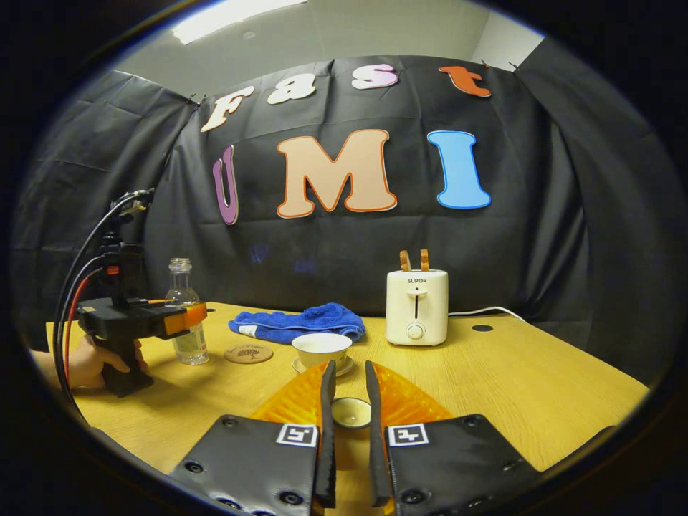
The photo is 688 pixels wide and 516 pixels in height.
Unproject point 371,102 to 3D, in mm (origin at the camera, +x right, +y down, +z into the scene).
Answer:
(93, -648, 649)

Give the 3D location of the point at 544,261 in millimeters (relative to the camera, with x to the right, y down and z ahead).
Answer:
(599, 5, 492)

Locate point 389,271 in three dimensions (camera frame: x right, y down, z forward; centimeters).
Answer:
(13.4, 4.4, 66.1)

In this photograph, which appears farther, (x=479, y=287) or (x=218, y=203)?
(x=218, y=203)

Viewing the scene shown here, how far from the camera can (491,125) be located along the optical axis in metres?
0.536

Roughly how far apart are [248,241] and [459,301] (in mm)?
741

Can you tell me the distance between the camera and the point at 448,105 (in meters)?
0.577

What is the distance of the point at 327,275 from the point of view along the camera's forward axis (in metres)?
0.717

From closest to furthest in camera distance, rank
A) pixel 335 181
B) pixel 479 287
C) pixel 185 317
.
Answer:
pixel 185 317 → pixel 479 287 → pixel 335 181

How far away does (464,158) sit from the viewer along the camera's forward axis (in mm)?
572

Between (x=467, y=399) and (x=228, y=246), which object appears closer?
(x=467, y=399)

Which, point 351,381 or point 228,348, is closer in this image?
point 351,381

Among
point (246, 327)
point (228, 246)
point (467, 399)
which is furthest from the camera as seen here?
point (228, 246)

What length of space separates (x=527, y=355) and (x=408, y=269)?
1.109 ft

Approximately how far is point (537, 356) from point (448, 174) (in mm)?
584

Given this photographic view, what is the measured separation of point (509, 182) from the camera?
528 millimetres

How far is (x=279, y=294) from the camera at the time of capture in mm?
779

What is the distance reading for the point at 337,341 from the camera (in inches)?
13.39

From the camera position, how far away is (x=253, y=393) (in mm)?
243

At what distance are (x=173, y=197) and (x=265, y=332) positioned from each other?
85.4 cm

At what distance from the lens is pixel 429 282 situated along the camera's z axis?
406 mm

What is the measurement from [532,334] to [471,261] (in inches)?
11.61

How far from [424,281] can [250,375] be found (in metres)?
0.360
